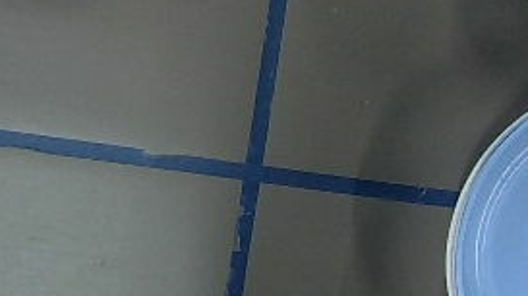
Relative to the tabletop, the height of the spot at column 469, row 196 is 2.1 cm.
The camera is 52.2 cm above the tabletop.
